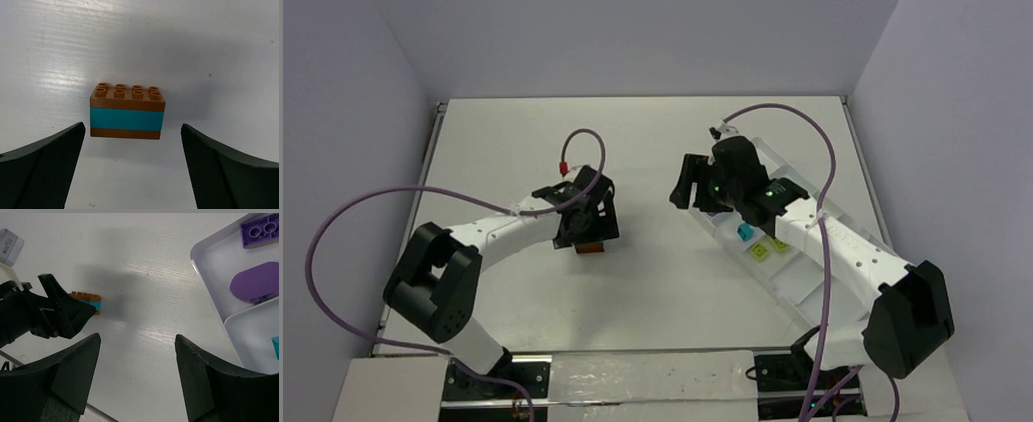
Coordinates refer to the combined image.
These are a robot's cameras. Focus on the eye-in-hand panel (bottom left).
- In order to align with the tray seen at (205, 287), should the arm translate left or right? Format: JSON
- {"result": "right"}
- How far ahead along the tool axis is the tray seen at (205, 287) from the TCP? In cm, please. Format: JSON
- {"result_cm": 9.5}
